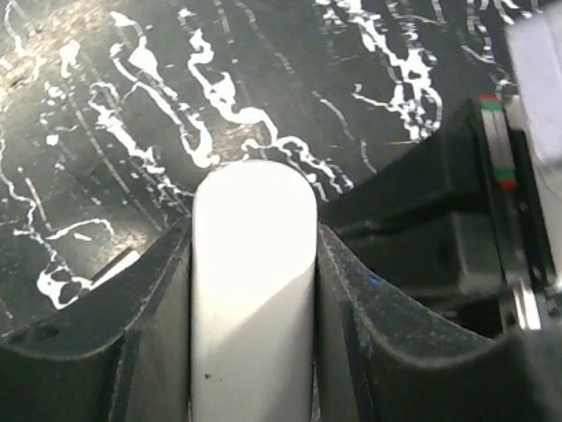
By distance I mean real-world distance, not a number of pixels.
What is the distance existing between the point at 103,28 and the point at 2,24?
6.1cm

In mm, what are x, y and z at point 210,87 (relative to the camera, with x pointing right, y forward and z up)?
(-50, 379, 89)

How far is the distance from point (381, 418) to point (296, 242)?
0.053 metres

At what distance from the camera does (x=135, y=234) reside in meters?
0.360

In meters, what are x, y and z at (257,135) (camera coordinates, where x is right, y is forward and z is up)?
(-0.018, 0.400, 0.057)

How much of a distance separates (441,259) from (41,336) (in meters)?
0.116

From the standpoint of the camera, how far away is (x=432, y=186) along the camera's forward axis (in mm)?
165

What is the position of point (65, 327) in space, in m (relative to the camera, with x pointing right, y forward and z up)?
(-0.031, 0.077, -0.017)

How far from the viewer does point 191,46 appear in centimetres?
36.9

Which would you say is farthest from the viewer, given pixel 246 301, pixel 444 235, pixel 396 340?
pixel 444 235

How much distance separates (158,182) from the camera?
0.366 meters

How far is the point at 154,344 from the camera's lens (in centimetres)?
8.3

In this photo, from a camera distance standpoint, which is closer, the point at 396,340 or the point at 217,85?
the point at 396,340

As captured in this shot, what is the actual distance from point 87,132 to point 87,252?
77mm

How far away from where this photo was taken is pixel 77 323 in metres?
0.078

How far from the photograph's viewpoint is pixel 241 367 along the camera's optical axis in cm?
11.9

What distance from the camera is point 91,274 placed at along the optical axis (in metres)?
0.348

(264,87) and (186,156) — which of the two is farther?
(264,87)

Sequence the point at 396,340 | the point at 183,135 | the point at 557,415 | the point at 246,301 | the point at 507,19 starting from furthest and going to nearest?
the point at 507,19
the point at 183,135
the point at 246,301
the point at 396,340
the point at 557,415

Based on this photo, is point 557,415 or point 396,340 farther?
point 396,340

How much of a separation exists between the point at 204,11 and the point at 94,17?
0.254 ft

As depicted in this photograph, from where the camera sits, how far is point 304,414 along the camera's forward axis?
0.123m

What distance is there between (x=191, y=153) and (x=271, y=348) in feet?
0.897
